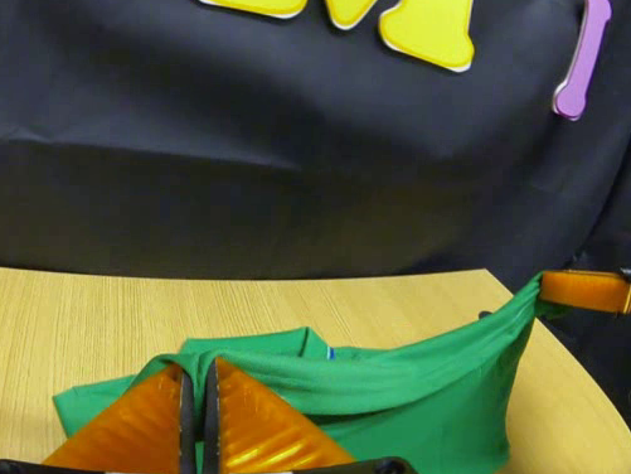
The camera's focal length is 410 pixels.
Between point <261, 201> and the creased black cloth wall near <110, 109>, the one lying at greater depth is point <261, 201>.
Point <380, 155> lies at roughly forty-four centimetres from the camera.
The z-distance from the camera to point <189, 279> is forty-five centimetres.
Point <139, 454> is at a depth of eight centimetres.
